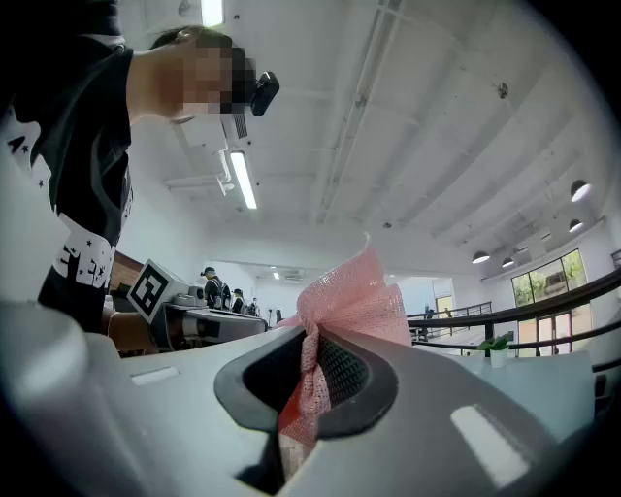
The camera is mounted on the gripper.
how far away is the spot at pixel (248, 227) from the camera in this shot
377.0 cm.
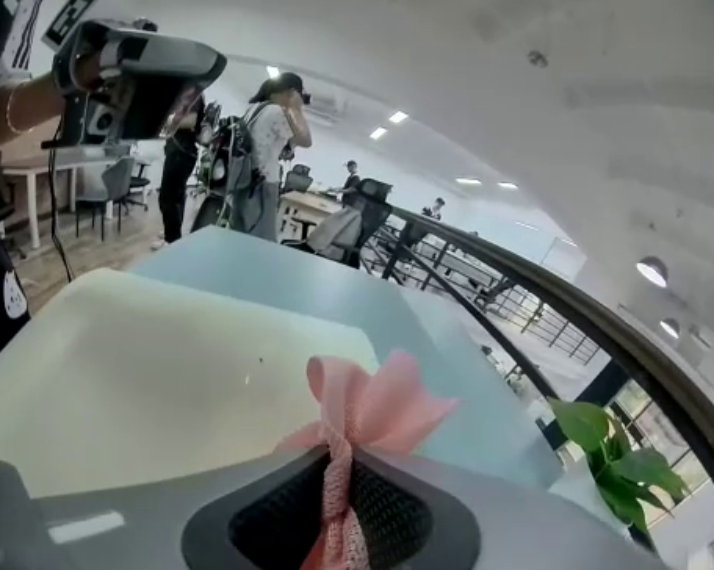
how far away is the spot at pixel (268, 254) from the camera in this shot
59.1 cm.
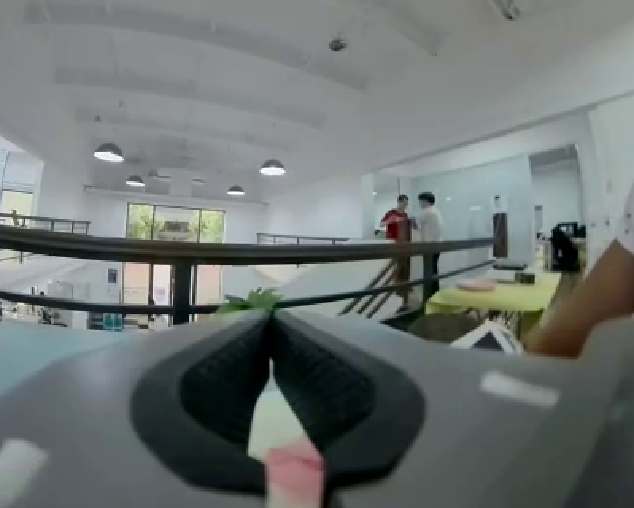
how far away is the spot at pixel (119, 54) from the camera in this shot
206.1 cm.
